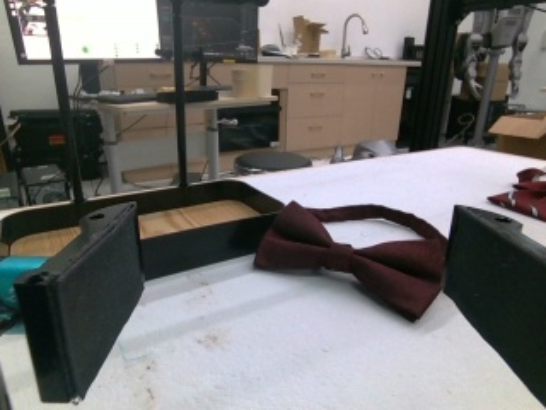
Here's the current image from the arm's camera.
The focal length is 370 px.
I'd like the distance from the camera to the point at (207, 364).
7.0 in.
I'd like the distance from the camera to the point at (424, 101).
57.0 in.
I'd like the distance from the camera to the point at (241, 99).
64.5 in.
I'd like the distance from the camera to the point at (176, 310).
8.5 in.
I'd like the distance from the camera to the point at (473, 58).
133.2 in.
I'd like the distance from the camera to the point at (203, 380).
6.6 in.
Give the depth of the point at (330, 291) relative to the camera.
9.5 in.
